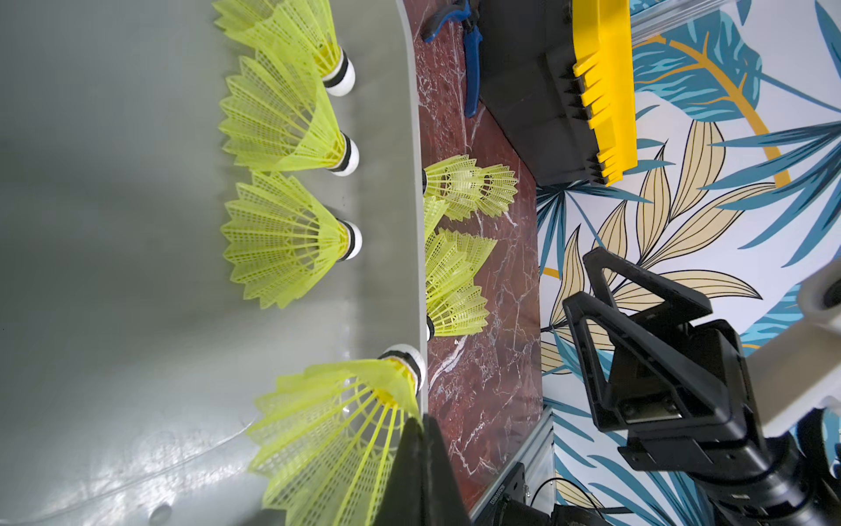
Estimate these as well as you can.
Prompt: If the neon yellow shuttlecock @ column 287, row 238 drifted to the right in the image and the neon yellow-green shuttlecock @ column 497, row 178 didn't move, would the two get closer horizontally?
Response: yes

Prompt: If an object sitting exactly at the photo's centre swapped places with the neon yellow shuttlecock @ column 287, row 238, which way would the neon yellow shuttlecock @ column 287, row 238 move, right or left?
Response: right

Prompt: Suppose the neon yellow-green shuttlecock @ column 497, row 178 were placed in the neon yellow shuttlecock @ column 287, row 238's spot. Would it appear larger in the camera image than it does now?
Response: yes

